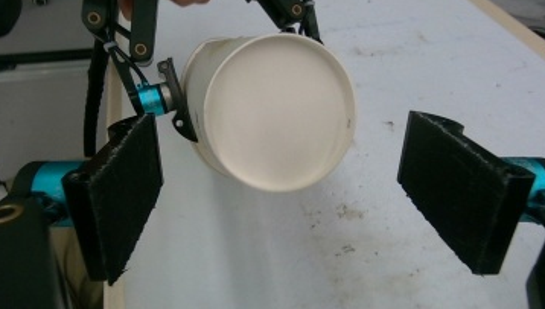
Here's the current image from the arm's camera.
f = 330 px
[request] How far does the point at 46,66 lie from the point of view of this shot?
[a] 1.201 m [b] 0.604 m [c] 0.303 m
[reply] [a] 1.201 m
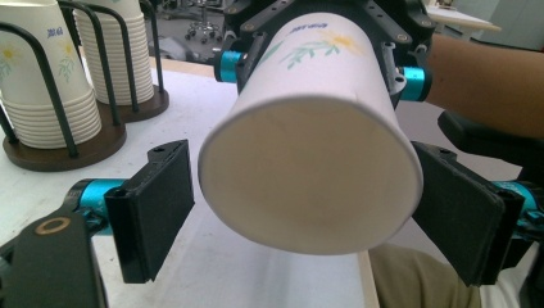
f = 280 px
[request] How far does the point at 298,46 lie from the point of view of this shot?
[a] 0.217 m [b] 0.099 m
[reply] [b] 0.099 m
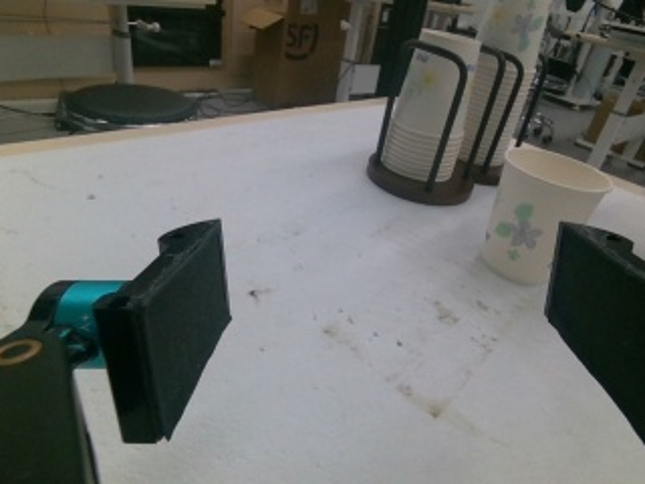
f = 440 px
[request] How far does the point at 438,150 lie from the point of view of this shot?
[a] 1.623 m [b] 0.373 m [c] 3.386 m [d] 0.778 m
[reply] [b] 0.373 m
